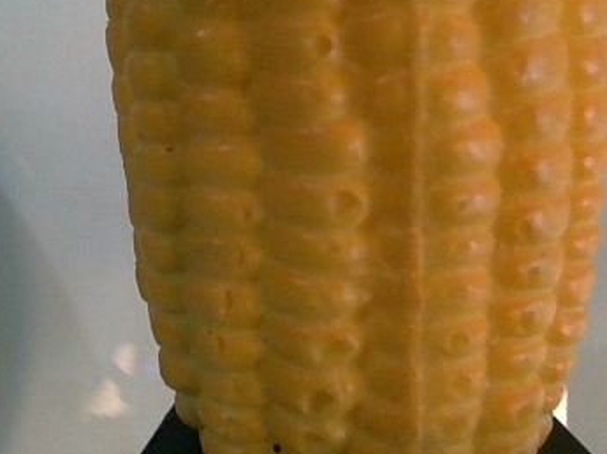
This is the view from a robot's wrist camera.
Q1. Which is the more faraway one, the surface at (29, 435) or the corn at (366, 189)?
A1. surface at (29, 435)

Q2. Check whether the distance from the camera to the surface at (519, 432) exceeds 0.15 m. Answer yes or no.
A2. No

Q3. Estimate depth: the surface at (398, 366). Answer in meters. Just the number.
A3. 0.061

Q4. Where along the depth axis is the surface at (523, 224), counting from the camera in meters? Just the number.
A4. 0.061

Q5. Estimate how far from the lens the surface at (73, 403) is. Answer in meters. Just the number.
A5. 0.233

Q6. Work out how far the surface at (16, 257) is from the camera's viewpoint. Answer in meters. Just the number.
A6. 0.234

Q7. Distance of the surface at (197, 453) relative to the surface at (398, 366) in meters? Just the number.
A7. 0.024

Q8. is the camera less than 0.05 m away from the surface at (197, 453)
Answer yes or no.
A8. No

